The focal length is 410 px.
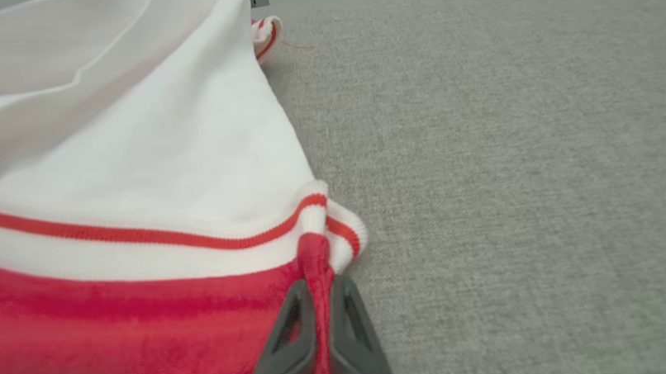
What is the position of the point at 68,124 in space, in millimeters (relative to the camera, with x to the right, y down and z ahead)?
(-92, -22, 142)

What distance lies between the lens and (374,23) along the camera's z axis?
0.782 feet

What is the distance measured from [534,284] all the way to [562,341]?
0.61 inches

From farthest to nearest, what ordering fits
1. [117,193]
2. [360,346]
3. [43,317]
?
[117,193] → [43,317] → [360,346]

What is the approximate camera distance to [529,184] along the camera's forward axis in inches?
4.98

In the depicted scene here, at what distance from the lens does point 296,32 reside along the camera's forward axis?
239 mm

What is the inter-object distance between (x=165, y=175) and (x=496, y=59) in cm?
14.6

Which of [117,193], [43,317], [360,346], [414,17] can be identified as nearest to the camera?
[360,346]

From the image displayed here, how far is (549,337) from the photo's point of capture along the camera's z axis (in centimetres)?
9.0

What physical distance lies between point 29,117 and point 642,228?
0.192m

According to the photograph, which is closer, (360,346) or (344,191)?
(360,346)

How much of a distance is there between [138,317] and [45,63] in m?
0.119

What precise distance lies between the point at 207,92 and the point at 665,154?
15.1cm

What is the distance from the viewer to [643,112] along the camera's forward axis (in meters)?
0.152

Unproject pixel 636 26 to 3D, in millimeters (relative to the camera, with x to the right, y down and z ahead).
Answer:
(146, -76, 211)

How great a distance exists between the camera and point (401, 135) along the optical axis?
0.490 feet

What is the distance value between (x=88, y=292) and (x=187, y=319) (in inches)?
1.11

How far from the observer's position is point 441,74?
0.181 m

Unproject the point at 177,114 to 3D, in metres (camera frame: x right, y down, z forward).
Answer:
(-0.052, -0.024, 0.139)

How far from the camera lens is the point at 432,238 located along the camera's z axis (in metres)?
0.113

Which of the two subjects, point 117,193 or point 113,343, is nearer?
point 113,343

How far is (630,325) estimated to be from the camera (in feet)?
0.299

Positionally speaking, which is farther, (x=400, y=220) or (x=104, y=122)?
(x=104, y=122)
